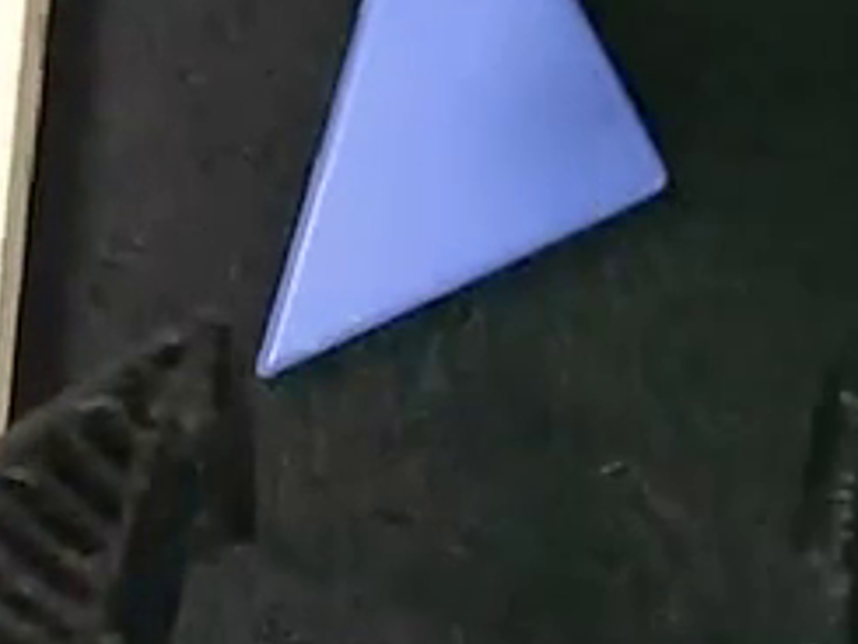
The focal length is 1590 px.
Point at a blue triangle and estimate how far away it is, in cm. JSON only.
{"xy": [488, 138], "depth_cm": 16.3}
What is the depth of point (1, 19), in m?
0.161
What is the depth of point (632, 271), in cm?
17.1
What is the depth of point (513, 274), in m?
0.172
